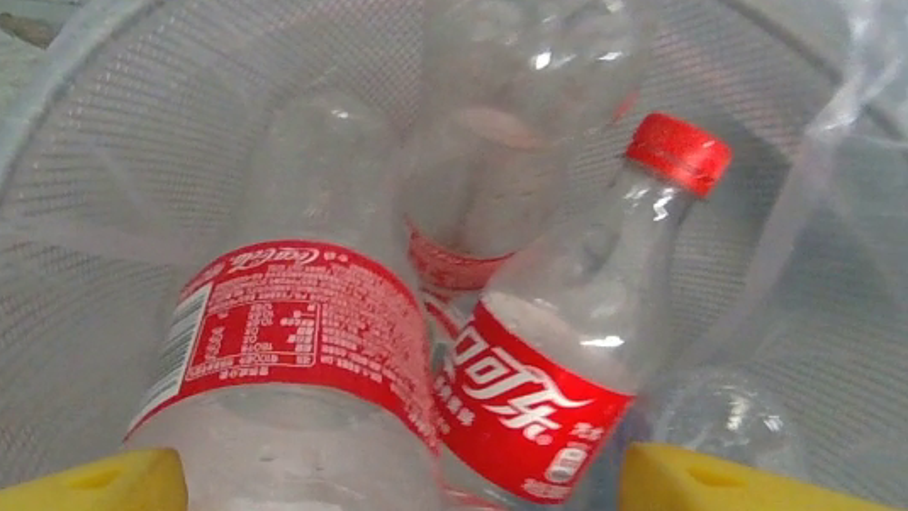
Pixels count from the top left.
[request] If I crop the image to keep only what lies left of the gripper, will the red cap at [671, 146] still be in the crop?
[reply] no
[request] If I poke the translucent frosted-plastic round bin at [761, 33] on its right side, will it slide toward the centre of the photo?
[reply] yes
[request] Moving sideways at a steady speed, the translucent frosted-plastic round bin at [761, 33] would exit the picture quickest by heading which way, left or right?
[reply] right
